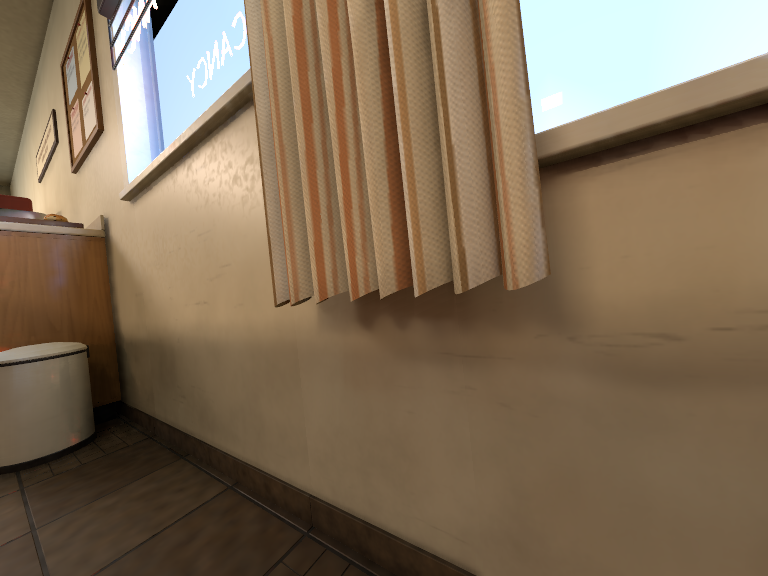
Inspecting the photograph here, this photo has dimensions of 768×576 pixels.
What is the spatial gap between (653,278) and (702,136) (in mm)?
130

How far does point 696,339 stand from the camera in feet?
0.839

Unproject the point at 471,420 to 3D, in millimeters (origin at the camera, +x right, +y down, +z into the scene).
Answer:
(120, 182, 379)

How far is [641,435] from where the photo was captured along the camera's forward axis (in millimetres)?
281

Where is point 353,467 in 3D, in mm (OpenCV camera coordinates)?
(-56, 330, 507)

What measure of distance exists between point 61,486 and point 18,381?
0.398 metres

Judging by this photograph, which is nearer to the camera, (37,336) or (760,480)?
(760,480)

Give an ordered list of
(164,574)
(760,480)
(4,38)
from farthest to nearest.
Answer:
1. (4,38)
2. (164,574)
3. (760,480)

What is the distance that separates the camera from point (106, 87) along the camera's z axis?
118.8 centimetres

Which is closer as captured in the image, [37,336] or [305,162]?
[305,162]

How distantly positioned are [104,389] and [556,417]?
176.4cm

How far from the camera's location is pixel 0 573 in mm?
536

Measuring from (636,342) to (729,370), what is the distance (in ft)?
0.212

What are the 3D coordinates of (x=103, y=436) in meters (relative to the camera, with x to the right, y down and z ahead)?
(-1.122, 0.594, 1.102)

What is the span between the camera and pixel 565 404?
1.038 feet

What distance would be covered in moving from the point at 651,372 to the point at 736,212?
0.520ft

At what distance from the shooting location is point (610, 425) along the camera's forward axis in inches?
11.60

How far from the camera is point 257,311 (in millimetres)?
650

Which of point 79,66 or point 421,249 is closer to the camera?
point 421,249

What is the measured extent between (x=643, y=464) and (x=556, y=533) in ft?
0.446

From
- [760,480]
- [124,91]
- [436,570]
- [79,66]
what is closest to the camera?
[760,480]

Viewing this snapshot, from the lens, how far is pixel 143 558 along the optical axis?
1.762ft

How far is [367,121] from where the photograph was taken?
0.310 metres
